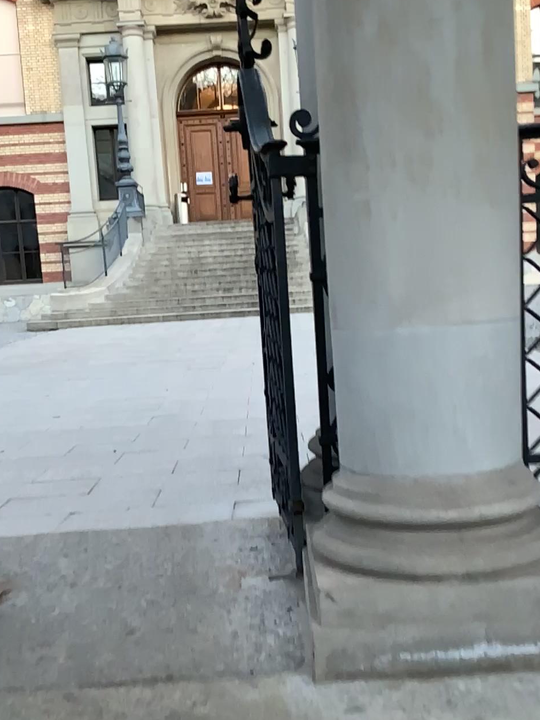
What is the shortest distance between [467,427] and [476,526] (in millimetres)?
192

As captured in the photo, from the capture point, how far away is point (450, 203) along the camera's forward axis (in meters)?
1.73

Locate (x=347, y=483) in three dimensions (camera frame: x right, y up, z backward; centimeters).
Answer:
(16, -25, -187)

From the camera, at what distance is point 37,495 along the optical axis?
3.60m

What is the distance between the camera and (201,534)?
288 centimetres

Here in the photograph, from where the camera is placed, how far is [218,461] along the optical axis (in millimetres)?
3933

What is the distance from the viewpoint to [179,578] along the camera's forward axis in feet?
7.82

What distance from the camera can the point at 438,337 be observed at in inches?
68.6

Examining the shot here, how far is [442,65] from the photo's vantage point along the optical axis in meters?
1.70

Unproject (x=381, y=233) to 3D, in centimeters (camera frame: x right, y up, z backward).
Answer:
(21, 24, -174)

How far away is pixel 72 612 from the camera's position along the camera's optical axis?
7.10ft

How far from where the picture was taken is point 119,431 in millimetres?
4553

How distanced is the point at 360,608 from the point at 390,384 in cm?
43

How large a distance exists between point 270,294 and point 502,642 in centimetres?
102

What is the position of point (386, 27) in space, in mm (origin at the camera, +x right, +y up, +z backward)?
(213, 610, -1710)
